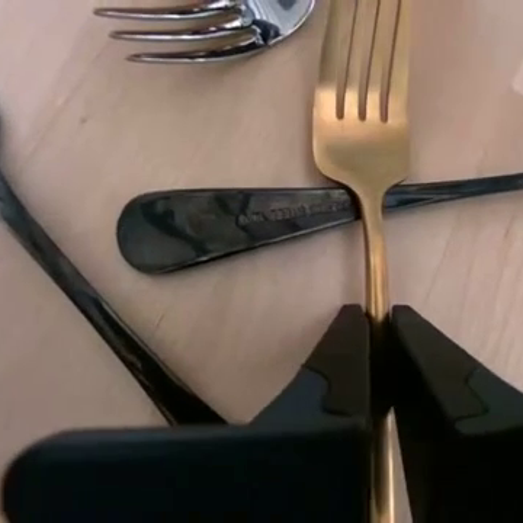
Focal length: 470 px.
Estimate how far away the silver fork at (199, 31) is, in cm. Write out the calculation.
Real span ≈ 3.8 cm
Edge pixels: (114, 37), (301, 24)
Span in the image = √((301 - 114)² + (37 - 24)²) = 187 px
Distance = focal length · real span / span in the image = 470 · 3.8 / 187 = 9.6 cm
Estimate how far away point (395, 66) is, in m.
0.099
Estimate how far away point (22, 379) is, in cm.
8.4
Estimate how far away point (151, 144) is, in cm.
9.3
